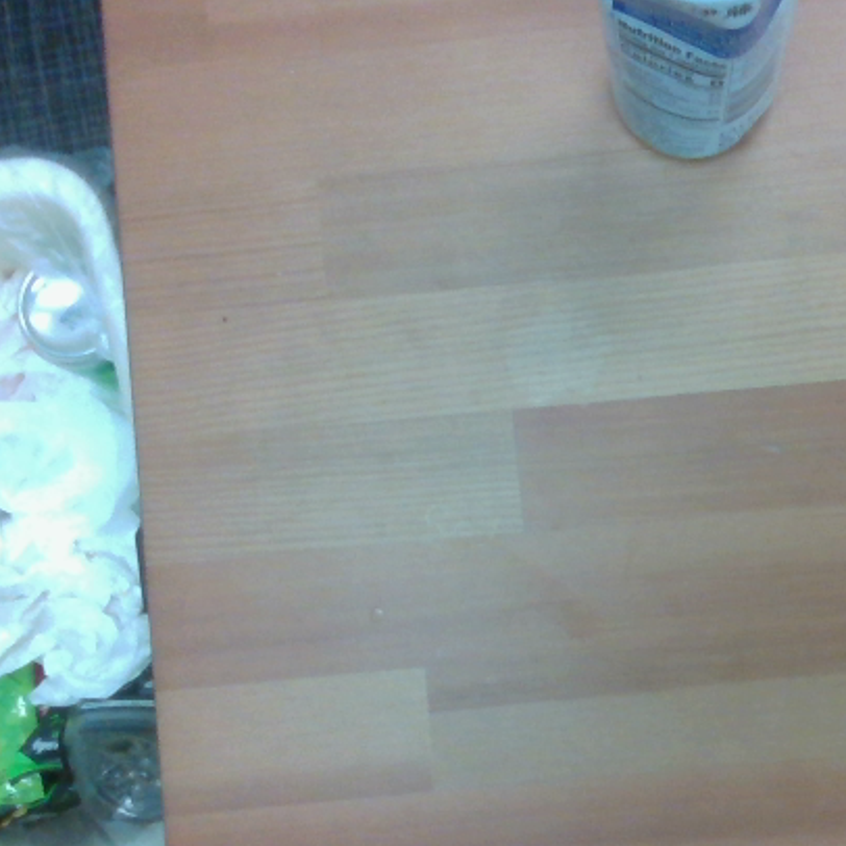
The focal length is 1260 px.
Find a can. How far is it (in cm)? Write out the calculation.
Location: (697, 67)
Edge pixels: (611, 71), (778, 71)
Apparent size = 778 - 611 = 167 px
True size ≈ 5.0 cm
Distance from the camera = focal length · true size / apparent size = 1260 · 5.0 / 167 = 37.7 cm
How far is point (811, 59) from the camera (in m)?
0.434
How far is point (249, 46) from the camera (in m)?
0.439
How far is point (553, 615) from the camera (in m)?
0.441
